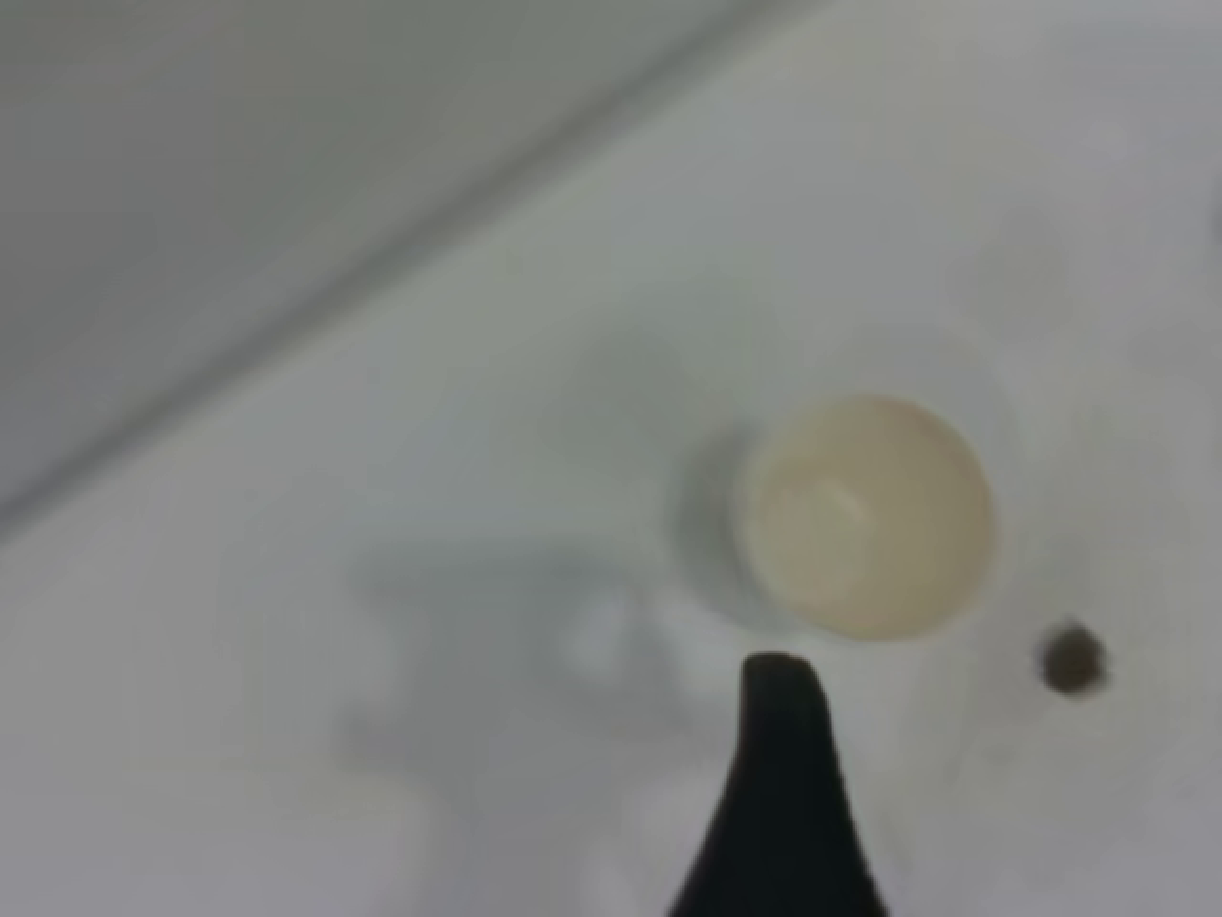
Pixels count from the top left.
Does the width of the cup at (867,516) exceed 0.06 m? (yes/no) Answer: Yes.
